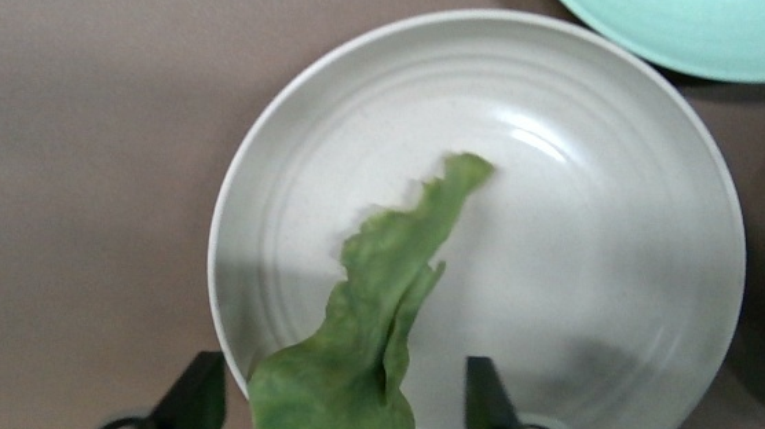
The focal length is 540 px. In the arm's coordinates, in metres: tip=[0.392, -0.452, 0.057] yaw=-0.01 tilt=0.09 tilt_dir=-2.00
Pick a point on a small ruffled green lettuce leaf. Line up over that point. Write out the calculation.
Small ruffled green lettuce leaf: pixel (326, 400)
Going straight down, the gripper lands at: (354, 342)
Error right in the picture ≈ -0.010 m
Error up in the picture ≈ -0.019 m
Picture right, in the arm's axes = (cos(yaw), sin(yaw)) = (cos(-0.01), sin(-0.01)) = (1.000, -0.010)
Picture up, in the arm's axes = (-sin(yaw), cos(yaw)) = (0.010, 1.000)
Move = error right · picture right + error up · picture up = -0.010 · (1.000, -0.010) + (-0.019) · (0.010, 1.000) = (-0.010, -0.019) m
Goal = tip + move = (0.392, -0.452) + (-0.010, -0.019) = (0.382, -0.471) m
Length of the move = √((-0.010)² + (-0.019)²) = 0.021 m
Lined up before the move (within 0.02 m)? 0.021 ≥ 0.02, so no
